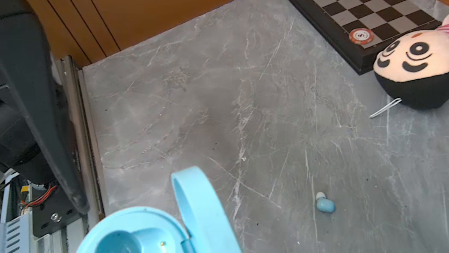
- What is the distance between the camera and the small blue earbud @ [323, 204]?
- Around 35.5 centimeters.
